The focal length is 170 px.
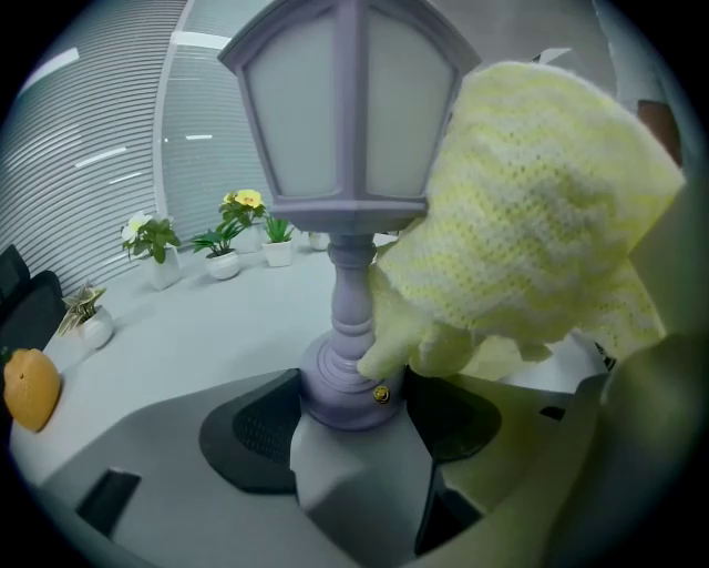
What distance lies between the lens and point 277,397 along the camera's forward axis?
6.0 cm

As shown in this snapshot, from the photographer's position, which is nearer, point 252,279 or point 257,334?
point 257,334

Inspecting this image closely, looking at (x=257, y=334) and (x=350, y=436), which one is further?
(x=257, y=334)

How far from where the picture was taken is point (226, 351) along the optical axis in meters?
0.124

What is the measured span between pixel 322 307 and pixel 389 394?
128 millimetres

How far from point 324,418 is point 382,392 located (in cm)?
3.8

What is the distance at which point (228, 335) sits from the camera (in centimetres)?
14.1

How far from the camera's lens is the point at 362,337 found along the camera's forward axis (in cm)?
7.1

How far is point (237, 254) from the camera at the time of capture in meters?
0.259

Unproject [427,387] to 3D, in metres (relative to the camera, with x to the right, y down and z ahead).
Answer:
(0.034, 0.048, 0.067)

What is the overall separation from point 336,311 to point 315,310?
12.4cm

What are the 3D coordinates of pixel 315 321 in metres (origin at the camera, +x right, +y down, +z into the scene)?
(-0.041, 0.038, 0.168)

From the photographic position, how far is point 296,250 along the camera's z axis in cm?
39.6

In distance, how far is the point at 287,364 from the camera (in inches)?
4.73

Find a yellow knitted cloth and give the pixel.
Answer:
(532,222)

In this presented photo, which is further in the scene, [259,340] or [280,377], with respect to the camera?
[259,340]

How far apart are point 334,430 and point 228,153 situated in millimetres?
891

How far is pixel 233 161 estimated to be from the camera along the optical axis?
504 millimetres
